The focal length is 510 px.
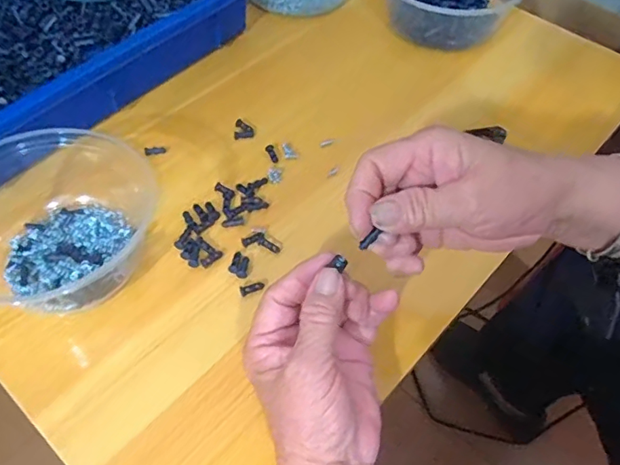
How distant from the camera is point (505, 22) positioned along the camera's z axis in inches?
21.58

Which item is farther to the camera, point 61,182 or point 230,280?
point 61,182

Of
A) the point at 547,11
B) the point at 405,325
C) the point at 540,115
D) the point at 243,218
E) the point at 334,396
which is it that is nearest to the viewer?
the point at 334,396

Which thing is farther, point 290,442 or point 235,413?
point 235,413

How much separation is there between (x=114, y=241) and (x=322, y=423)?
206 millimetres

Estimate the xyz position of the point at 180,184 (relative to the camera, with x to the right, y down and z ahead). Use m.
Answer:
(-0.102, -0.037, 0.405)

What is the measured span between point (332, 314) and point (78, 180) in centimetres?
25.3

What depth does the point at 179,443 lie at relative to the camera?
0.290 metres

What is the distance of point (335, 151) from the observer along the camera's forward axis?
43.6cm

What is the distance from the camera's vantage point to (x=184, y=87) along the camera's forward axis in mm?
476

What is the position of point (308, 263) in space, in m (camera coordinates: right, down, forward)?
(-0.001, 0.018, 0.279)

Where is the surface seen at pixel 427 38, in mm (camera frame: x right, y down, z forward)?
(115, -187, 513)

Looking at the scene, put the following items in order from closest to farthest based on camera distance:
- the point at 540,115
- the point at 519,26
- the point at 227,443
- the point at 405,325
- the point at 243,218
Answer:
1. the point at 227,443
2. the point at 405,325
3. the point at 243,218
4. the point at 540,115
5. the point at 519,26

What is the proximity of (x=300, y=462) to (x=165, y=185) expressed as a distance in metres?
0.244

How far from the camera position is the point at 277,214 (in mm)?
393

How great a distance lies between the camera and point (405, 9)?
48.9 cm

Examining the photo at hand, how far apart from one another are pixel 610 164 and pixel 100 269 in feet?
1.019

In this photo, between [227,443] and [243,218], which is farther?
[243,218]

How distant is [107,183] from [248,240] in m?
0.122

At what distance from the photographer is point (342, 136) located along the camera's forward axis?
0.446 meters

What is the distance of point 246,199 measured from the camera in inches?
15.68

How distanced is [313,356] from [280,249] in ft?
0.456

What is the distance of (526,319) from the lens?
27.51 inches
